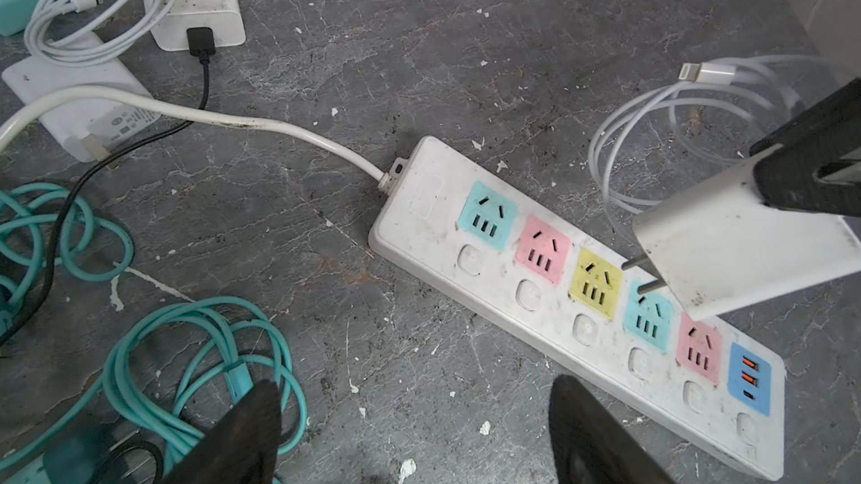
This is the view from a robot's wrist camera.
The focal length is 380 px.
**Q: fingertip offset to the white blocky plastic charger adapter near x=87, y=125 in gripper frame?**
left 179 millimetres, up 26 millimetres and forward 135 millimetres

